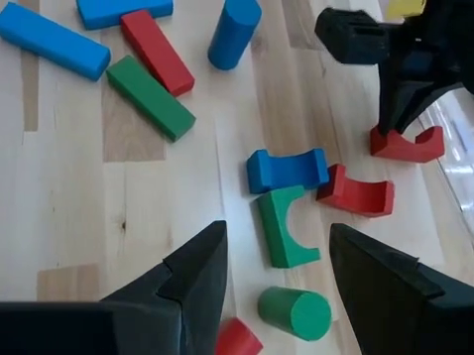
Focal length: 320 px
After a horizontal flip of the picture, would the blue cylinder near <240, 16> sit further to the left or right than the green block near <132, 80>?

left

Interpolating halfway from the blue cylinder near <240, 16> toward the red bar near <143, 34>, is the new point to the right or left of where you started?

left

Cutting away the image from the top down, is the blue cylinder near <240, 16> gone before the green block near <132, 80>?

yes

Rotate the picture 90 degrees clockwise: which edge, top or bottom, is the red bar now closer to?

top

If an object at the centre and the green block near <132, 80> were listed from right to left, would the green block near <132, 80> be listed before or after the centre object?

after

